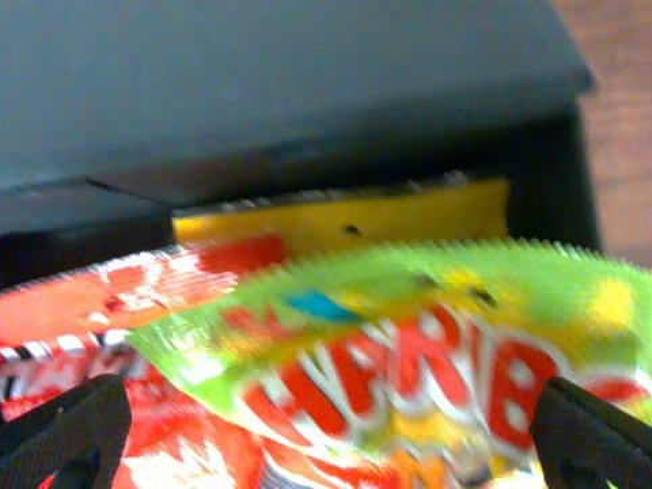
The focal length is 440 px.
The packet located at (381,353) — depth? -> 99 mm
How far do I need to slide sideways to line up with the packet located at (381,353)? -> Right: 13 mm
